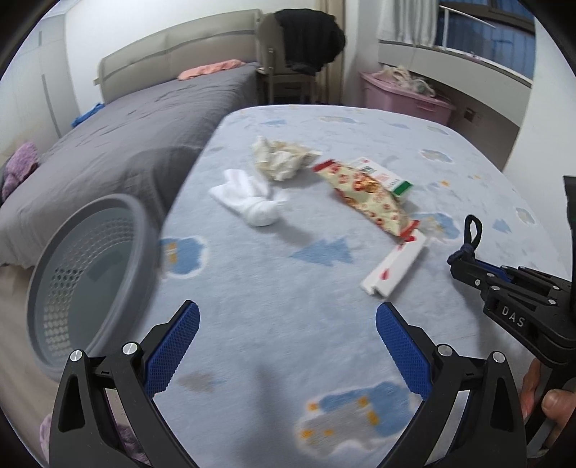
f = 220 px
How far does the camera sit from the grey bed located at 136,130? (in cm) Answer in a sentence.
The estimated depth of the grey bed located at 136,130 from the camera is 39.6 cm.
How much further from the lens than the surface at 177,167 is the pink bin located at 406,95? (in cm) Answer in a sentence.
In this image, the pink bin located at 406,95 is behind the surface at 177,167 by roughly 52.3 cm.
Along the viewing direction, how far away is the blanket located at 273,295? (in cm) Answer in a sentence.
The blanket located at 273,295 lies at roughly 17.6 cm from the camera.
